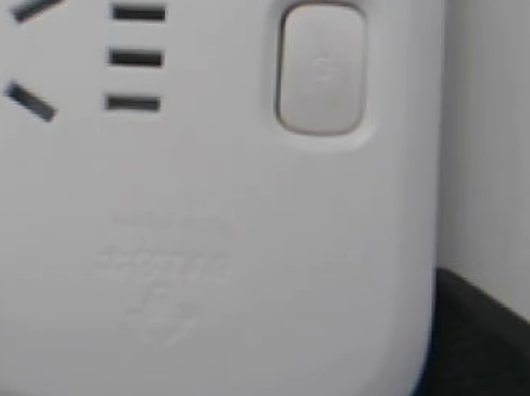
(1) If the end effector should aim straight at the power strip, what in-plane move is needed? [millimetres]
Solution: right: 1 and up: 40
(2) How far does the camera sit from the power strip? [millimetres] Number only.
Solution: 104
